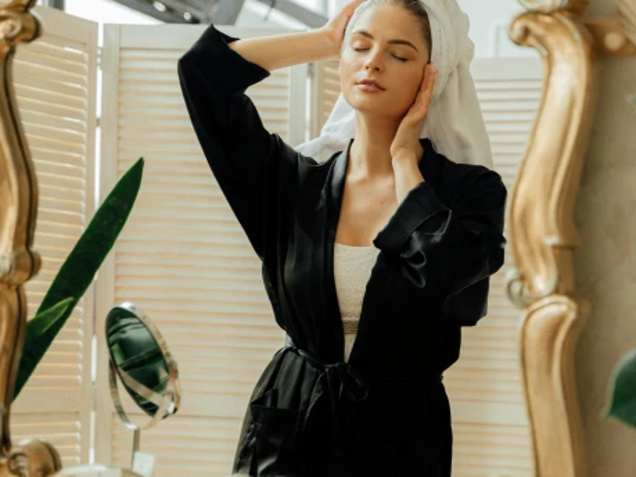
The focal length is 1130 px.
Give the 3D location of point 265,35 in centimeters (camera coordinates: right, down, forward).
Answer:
(-6, -24, 133)

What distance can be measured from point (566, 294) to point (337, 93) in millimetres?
338

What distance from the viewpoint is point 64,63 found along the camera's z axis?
1431 millimetres

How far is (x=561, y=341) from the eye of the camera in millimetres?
1196

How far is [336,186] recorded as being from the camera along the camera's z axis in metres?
1.29

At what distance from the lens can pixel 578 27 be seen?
120 centimetres

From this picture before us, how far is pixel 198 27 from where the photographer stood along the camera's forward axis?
4.46ft

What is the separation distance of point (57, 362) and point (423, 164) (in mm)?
545

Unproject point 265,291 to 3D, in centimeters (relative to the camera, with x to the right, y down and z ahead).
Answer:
(-6, 6, 132)

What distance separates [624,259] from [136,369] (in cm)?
60

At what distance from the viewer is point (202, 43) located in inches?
53.3

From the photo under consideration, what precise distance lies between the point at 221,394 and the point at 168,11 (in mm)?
465

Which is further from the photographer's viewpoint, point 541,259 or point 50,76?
point 50,76

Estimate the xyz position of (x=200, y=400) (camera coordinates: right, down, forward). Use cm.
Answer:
(-14, 19, 135)

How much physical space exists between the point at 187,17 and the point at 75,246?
313mm

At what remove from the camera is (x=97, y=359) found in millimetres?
1421

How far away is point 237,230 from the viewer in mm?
1341

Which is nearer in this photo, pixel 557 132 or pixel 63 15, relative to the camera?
pixel 557 132

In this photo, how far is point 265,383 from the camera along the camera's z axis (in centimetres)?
132

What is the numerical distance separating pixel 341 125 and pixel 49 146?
40 centimetres
